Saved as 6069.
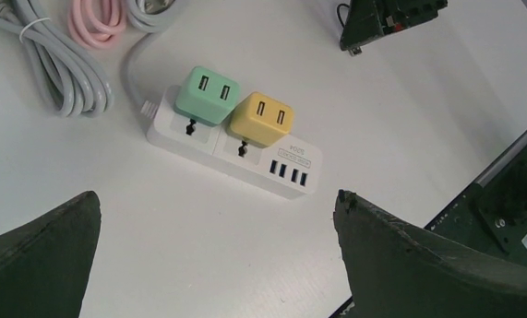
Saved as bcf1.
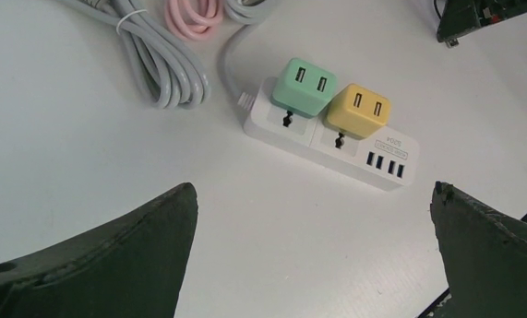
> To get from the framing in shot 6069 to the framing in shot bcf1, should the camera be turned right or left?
left
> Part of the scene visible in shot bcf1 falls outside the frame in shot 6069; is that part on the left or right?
left
